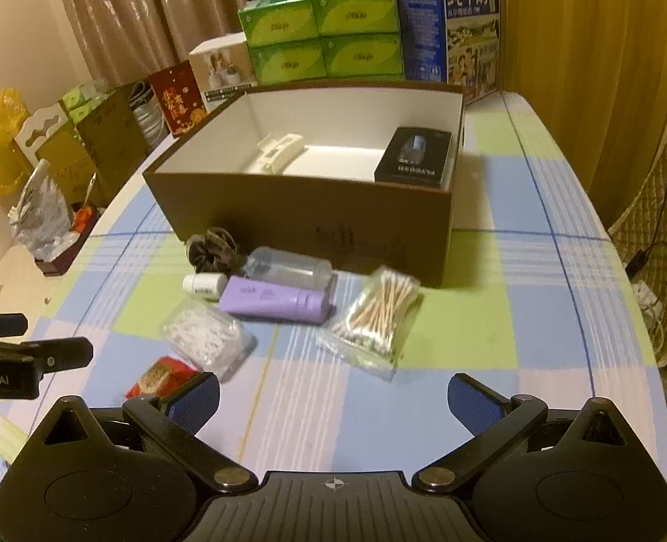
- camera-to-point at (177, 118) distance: 64 cm.
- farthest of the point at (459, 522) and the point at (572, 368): The point at (572, 368).
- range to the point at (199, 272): 37 cm.
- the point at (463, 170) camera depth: 45 cm.
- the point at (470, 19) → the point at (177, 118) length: 60 cm.
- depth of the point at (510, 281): 32 cm.
